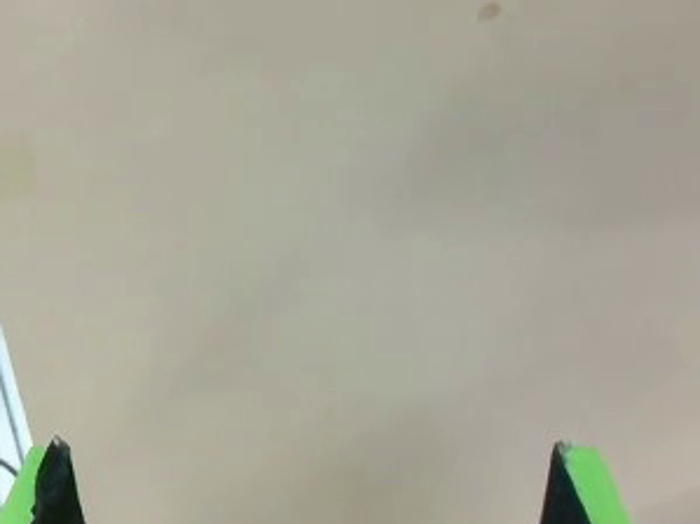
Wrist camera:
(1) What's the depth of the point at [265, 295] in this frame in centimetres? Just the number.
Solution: 49
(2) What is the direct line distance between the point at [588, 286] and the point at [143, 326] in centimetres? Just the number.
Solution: 27
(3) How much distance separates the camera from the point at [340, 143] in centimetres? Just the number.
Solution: 51
